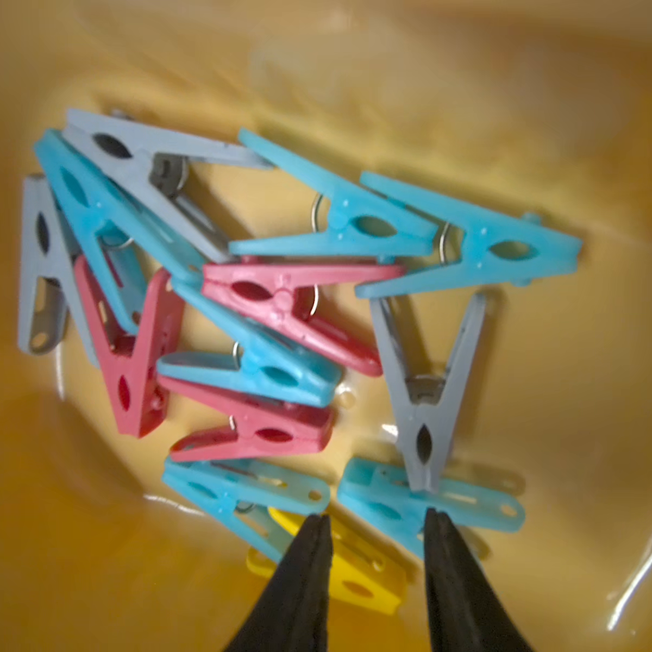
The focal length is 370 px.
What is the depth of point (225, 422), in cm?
12.7
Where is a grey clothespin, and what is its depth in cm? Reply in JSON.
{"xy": [424, 397], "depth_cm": 10.6}
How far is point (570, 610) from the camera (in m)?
0.127
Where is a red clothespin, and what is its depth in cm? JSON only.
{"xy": [127, 354], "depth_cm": 11.4}
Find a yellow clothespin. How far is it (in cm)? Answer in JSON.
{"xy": [366, 578], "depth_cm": 12.2}
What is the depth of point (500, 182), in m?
0.095
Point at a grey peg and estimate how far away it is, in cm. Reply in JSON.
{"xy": [47, 240], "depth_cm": 11.1}
